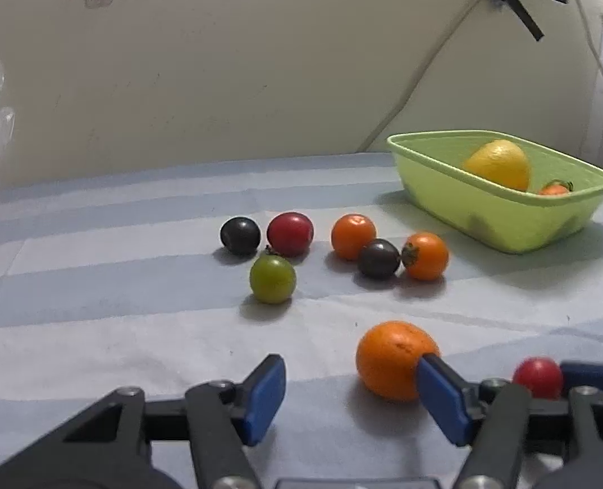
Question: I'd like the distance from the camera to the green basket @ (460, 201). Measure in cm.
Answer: Its depth is about 29.0 cm.

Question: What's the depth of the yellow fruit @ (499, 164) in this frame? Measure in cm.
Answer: Estimated at 29.7 cm.

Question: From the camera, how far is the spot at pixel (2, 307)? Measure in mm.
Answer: 226 mm, roughly.

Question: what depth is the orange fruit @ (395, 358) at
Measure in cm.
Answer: Its depth is about 15.4 cm.

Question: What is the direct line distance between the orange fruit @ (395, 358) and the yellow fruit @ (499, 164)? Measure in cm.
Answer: About 21.4 cm, straight-line.

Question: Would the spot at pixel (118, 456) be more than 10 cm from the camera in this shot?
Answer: No

